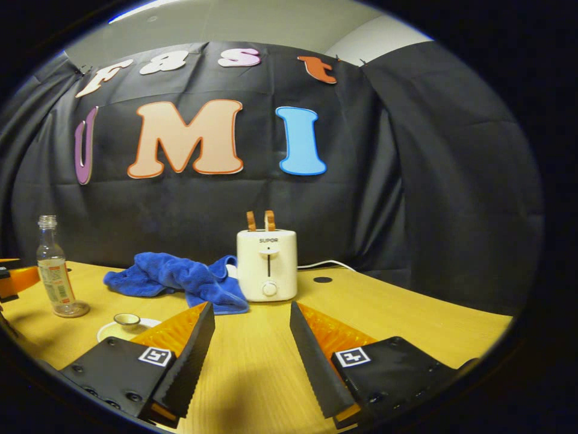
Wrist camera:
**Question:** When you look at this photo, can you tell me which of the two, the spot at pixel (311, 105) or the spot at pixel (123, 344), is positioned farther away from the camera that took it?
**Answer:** spot at pixel (311, 105)

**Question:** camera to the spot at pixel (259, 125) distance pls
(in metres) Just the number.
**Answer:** 0.633

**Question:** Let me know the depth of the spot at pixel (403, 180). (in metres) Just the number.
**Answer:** 0.683

